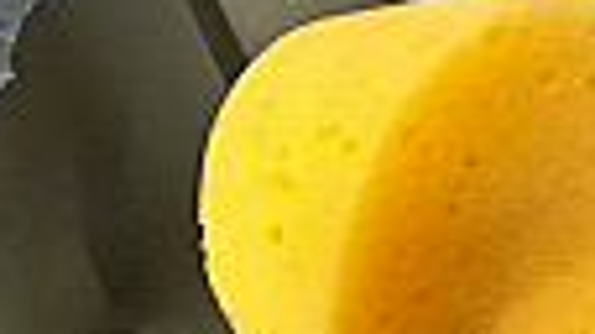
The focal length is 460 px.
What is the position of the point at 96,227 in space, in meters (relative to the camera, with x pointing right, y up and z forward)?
(-0.119, -0.036, 0.266)

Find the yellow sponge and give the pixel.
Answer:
(451, 200)

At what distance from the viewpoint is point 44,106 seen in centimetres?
27.8

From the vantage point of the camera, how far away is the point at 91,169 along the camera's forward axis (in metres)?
0.265

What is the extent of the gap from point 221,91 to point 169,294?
11.6 centimetres

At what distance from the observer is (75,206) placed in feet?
0.891

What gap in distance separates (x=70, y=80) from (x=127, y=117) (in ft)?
0.153

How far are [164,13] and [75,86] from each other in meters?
0.073

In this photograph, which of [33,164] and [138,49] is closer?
[138,49]

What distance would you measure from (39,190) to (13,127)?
57mm

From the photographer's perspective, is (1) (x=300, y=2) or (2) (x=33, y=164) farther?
(2) (x=33, y=164)

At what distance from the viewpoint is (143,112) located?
0.249 m

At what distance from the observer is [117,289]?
0.858 ft

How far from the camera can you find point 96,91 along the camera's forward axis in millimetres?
260

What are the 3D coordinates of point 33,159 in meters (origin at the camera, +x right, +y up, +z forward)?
(-0.190, 0.005, 0.326)

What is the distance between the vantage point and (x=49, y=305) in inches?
12.26

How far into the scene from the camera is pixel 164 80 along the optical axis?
0.243 metres
